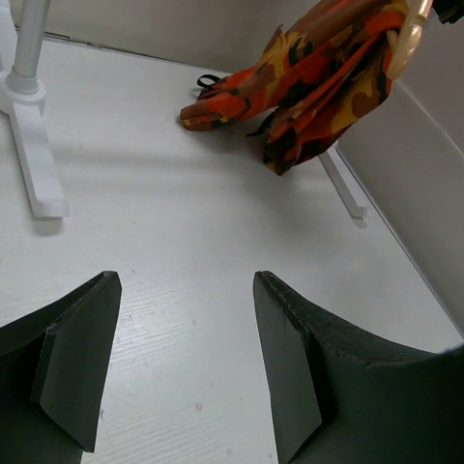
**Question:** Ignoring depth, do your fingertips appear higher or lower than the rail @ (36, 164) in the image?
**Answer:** lower

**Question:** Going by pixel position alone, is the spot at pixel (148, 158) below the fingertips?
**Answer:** no

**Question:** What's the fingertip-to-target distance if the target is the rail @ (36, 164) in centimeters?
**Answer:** 30.7

